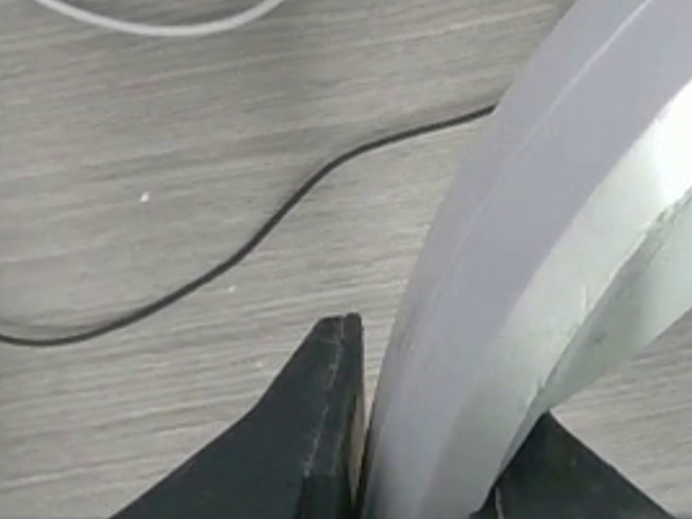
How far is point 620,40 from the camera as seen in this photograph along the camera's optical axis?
0.284 ft

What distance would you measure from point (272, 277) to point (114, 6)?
0.366 ft

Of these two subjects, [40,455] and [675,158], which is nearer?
[675,158]

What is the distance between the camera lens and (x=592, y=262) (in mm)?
85

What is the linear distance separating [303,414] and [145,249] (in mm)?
314

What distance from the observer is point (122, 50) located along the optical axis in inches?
15.63

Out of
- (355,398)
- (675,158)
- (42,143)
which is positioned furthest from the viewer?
(42,143)

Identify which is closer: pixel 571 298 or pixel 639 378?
pixel 571 298

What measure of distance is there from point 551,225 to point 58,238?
346 millimetres

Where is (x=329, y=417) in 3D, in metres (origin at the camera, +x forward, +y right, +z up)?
(0.105, -0.001, -0.015)

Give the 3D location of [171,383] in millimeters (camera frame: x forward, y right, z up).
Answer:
(422, -64, -45)

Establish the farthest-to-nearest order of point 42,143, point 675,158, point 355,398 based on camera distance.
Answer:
point 42,143, point 355,398, point 675,158

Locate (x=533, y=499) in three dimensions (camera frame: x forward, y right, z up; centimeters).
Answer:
(8.5, 1.4, -1.8)

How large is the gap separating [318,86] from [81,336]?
0.407 feet

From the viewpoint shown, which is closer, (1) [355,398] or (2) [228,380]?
(1) [355,398]

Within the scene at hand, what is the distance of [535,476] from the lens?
3.53 inches

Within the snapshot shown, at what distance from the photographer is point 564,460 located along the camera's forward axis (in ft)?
0.305

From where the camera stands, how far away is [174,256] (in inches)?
16.23

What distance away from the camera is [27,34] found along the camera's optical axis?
39.6 cm

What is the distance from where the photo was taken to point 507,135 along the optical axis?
0.097 metres

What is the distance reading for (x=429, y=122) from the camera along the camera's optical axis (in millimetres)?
403

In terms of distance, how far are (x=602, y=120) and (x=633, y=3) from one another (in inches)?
0.44

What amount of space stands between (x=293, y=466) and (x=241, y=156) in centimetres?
31.9
